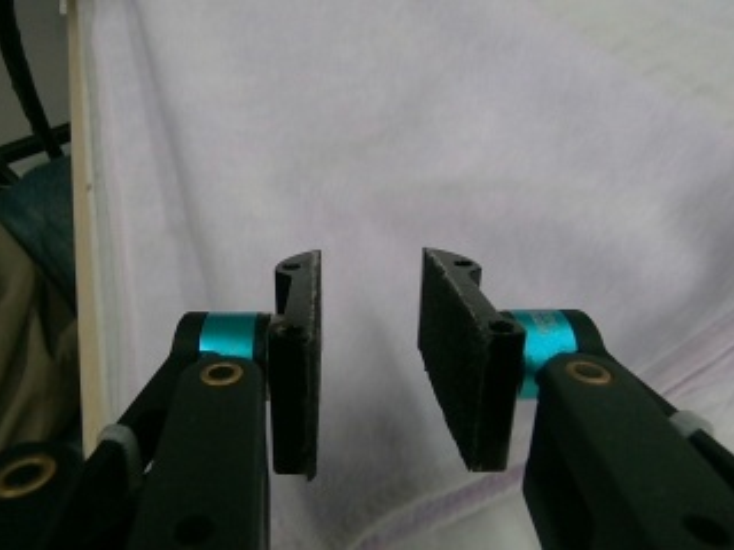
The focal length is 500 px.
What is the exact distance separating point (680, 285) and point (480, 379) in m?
0.103

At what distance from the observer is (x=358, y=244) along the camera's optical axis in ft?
0.569

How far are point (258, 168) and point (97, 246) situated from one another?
0.235ft

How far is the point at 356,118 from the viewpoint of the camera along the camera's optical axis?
0.707 ft

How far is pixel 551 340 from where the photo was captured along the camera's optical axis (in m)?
0.081

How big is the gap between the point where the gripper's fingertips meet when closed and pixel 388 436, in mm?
42

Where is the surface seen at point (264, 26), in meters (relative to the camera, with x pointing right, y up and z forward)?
(-0.058, 0.141, 0.276)

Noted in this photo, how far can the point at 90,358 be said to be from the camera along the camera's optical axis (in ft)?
0.523

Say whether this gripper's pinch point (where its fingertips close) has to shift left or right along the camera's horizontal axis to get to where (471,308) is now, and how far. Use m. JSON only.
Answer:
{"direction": "right", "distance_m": 0.019}

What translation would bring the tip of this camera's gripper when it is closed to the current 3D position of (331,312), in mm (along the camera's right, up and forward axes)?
(-10, -6, 45)

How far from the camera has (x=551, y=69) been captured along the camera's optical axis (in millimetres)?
217

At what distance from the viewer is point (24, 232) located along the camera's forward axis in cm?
33.4

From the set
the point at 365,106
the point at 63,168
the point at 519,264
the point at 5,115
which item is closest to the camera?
the point at 519,264

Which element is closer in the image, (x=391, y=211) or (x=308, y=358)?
(x=308, y=358)

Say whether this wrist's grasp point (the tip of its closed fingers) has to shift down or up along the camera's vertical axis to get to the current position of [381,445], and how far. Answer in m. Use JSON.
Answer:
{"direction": "down", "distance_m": 0.038}

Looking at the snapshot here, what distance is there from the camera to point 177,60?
0.268m

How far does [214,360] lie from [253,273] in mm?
103

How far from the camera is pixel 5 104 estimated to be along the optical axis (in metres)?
1.340

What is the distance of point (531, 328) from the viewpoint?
0.270 feet

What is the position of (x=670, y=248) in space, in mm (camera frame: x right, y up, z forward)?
(90, 8, 157)

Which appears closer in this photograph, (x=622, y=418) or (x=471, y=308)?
(x=622, y=418)

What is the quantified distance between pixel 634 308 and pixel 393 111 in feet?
0.401

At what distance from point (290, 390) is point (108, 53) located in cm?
29.5

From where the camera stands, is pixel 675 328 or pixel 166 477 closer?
pixel 166 477

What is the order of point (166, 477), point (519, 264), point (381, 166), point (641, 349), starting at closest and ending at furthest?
point (166, 477) → point (641, 349) → point (519, 264) → point (381, 166)

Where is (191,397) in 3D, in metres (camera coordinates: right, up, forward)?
(-0.023, -0.016, 0.063)

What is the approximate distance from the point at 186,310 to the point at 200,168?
7.3cm
